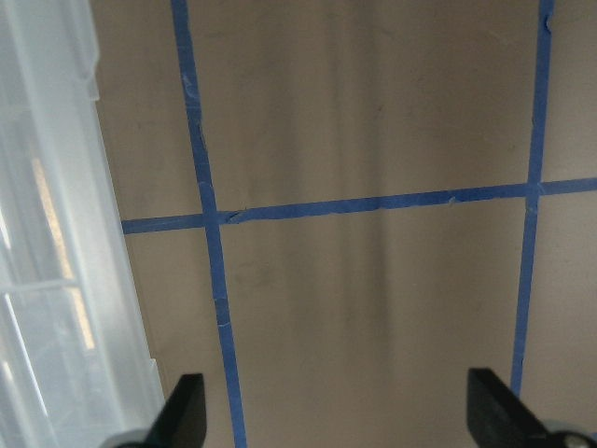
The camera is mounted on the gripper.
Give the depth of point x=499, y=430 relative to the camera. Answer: 12.1 cm.
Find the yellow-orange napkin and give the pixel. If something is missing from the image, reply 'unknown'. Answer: unknown
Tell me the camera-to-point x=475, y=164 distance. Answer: 31.1 cm.
